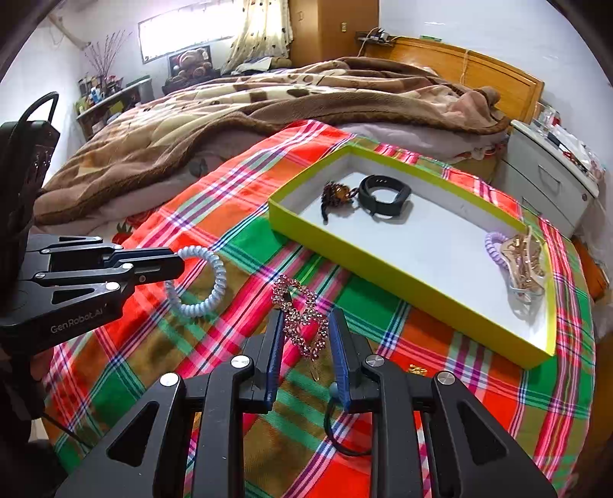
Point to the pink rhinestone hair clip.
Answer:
(301,318)

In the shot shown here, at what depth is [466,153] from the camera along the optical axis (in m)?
0.570

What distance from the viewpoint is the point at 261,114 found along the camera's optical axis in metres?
0.458

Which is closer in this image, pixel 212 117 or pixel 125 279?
pixel 125 279

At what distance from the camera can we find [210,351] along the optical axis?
14.7 centimetres

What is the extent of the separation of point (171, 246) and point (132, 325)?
86 mm

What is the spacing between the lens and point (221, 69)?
5.255 ft

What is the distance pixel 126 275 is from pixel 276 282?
0.106 metres

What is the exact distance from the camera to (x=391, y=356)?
0.140 m

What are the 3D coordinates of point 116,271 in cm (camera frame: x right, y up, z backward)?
(-11.3, -0.9, -10.8)

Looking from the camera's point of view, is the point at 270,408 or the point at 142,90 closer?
the point at 270,408

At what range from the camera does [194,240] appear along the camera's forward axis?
20.4 centimetres

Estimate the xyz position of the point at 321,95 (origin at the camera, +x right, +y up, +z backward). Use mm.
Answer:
(39, 378, -458)

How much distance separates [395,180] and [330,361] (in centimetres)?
20.5

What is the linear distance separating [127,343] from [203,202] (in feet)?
0.564

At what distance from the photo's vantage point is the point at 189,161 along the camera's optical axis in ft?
1.347

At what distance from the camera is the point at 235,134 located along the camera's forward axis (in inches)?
16.73

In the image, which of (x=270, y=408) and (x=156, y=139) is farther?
(x=156, y=139)
